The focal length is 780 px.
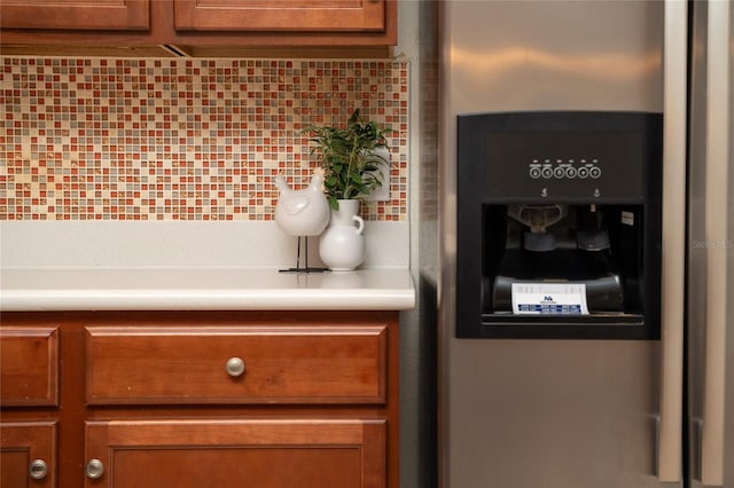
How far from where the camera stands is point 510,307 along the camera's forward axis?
4.52 feet

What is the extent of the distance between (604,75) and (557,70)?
80 millimetres

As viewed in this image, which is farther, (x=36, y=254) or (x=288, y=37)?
(x=36, y=254)

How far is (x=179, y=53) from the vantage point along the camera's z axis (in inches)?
72.4

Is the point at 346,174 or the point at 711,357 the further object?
the point at 346,174

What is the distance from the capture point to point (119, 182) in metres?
1.95

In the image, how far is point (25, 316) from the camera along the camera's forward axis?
1.43 meters

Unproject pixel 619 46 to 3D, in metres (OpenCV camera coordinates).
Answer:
(0.43, -0.33, 1.32)

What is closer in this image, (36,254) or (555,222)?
(555,222)

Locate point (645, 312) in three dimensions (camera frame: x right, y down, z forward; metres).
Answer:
(0.48, 0.12, 1.35)

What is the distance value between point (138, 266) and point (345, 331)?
2.49 feet

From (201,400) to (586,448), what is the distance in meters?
0.69

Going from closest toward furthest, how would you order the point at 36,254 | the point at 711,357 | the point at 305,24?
the point at 711,357 → the point at 305,24 → the point at 36,254

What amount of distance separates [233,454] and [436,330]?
1.54ft

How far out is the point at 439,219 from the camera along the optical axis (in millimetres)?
1396

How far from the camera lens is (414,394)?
6.57 feet

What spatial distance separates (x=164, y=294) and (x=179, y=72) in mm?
741

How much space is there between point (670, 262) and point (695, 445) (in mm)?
317

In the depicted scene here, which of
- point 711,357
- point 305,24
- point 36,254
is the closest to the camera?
point 711,357

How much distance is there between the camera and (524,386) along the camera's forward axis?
4.45 ft

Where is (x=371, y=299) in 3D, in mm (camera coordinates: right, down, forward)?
(7, 102, 1424)

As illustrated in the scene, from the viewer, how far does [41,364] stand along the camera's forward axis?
1427 mm

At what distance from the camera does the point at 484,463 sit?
137 cm
